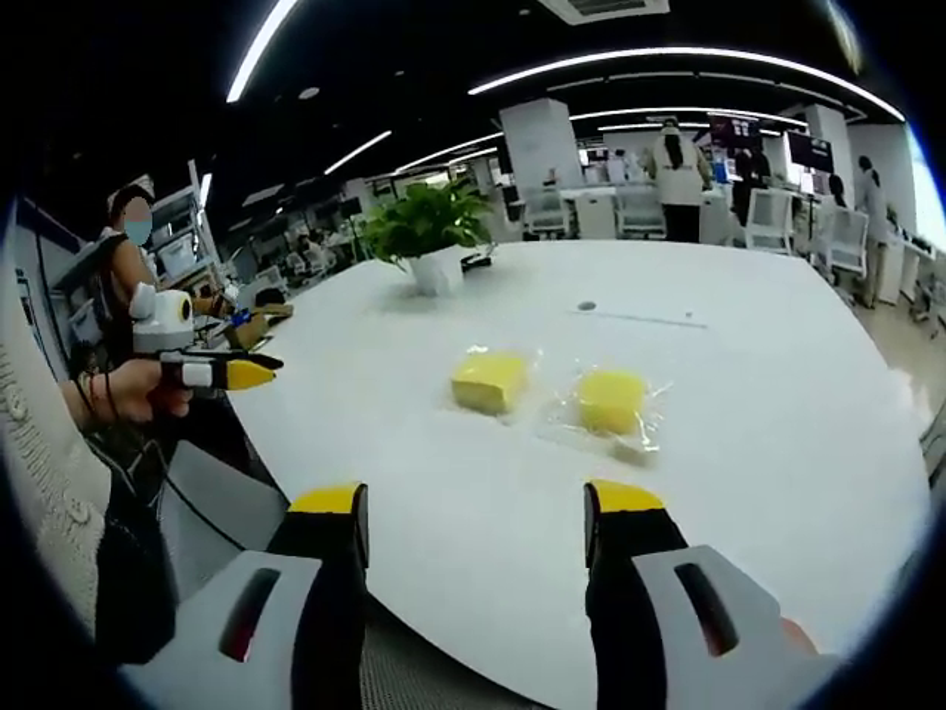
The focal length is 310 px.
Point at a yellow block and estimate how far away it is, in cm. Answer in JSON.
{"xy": [488, 383], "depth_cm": 40.3}
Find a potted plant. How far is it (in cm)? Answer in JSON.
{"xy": [411, 230], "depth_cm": 77.9}
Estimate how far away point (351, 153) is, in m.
4.75
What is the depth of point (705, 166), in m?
1.76
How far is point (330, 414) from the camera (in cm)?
49.4
